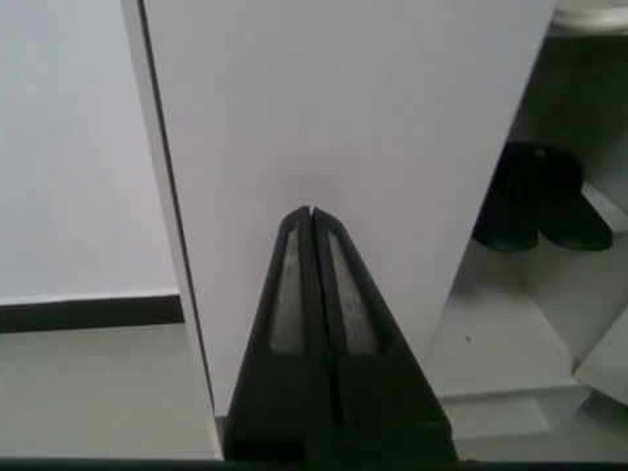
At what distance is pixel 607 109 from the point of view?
1.531 feet

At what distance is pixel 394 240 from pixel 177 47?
0.19 metres

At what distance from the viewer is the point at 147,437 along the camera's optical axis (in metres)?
0.53

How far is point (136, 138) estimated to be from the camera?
1.558 feet

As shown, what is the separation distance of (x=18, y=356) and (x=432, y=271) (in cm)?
60.5

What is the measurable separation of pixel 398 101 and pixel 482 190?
9.6 centimetres

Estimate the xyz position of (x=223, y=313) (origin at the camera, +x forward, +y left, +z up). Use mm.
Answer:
(324, 70, -59)

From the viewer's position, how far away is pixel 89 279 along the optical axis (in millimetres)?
588

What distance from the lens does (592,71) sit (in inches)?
19.14

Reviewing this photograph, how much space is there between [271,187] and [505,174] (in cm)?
29.8

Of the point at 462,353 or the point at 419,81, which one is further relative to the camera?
the point at 462,353

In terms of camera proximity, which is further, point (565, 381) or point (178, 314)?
point (178, 314)

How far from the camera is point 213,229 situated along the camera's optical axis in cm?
27.3

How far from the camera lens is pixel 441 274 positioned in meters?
0.35

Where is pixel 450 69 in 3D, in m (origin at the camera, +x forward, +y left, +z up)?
(0.241, -0.073, 0.089)

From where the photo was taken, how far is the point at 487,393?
493 millimetres

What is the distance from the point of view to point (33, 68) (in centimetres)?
41.4

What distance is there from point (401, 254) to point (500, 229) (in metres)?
0.12

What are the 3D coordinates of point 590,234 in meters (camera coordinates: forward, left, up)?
(0.397, -0.239, 0.000)

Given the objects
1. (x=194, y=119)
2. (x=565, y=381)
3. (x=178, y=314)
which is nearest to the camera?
(x=194, y=119)

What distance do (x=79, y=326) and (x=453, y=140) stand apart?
60.3 cm

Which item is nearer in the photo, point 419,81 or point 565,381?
point 419,81

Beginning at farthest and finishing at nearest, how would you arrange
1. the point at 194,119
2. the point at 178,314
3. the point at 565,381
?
the point at 178,314 > the point at 565,381 > the point at 194,119
